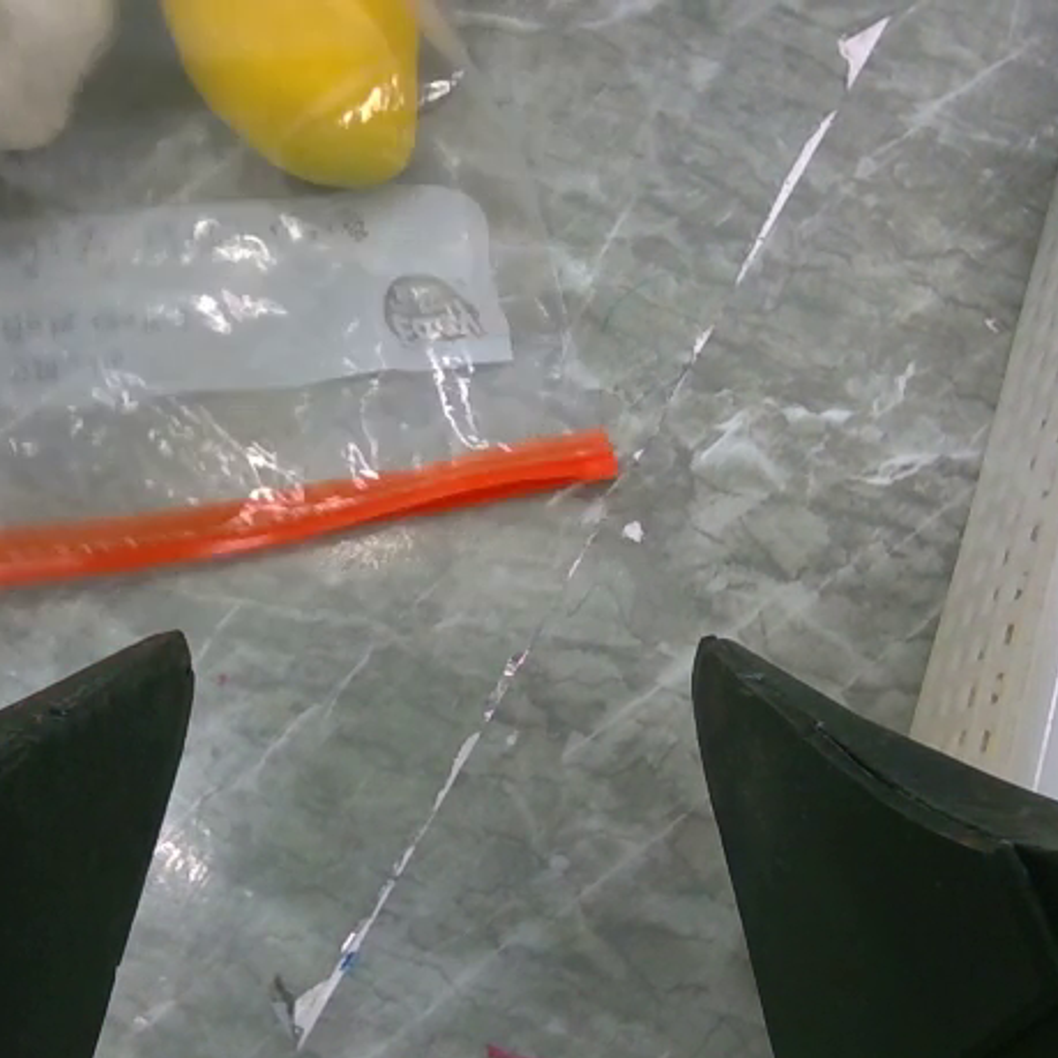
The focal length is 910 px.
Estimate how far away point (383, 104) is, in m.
0.22
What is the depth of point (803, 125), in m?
0.26
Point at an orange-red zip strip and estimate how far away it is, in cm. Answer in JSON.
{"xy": [100, 547], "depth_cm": 22.2}
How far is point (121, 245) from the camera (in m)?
0.23
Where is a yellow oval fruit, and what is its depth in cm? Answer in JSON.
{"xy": [310, 79], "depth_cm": 21.5}
